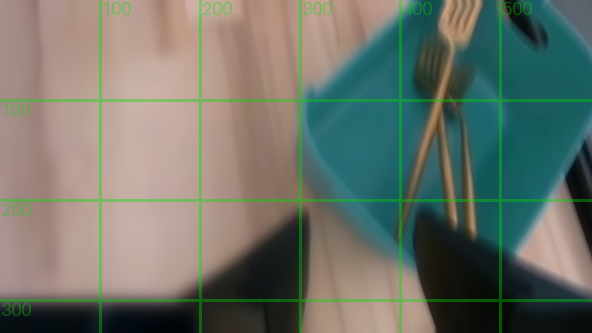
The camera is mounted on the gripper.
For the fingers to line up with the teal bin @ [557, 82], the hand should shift one hundred fifty-eight millimetres to the right.
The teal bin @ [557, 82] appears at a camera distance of two hundred sixty-seven millimetres.
